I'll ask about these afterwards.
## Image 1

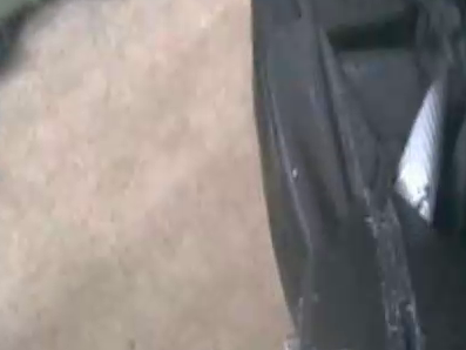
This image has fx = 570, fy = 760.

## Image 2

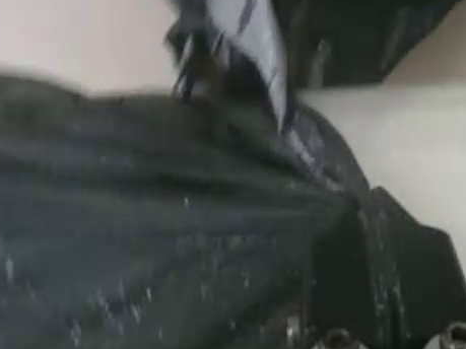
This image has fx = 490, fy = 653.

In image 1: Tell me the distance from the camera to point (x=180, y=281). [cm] 66.1
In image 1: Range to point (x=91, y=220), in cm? 75.3
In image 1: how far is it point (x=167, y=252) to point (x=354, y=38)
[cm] 55.4
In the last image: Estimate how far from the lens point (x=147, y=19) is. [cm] 47.1
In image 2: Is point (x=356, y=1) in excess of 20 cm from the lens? yes
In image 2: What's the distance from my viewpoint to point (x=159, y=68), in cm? 49.6
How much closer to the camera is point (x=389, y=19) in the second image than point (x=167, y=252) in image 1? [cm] 33.7
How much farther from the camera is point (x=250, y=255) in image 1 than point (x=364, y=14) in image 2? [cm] 29.3
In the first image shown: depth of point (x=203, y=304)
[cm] 63.7
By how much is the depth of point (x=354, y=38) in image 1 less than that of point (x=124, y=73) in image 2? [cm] 35.9
